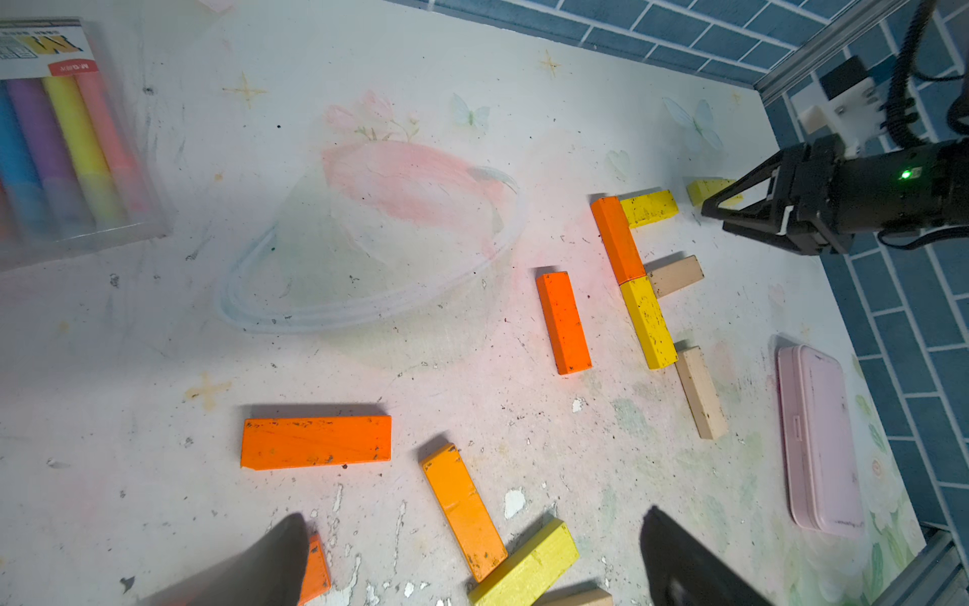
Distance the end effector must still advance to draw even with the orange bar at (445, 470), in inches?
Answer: 4.4 inches
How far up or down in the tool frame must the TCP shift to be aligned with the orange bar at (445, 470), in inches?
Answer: 4.5 inches down
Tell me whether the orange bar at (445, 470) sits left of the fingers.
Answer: yep
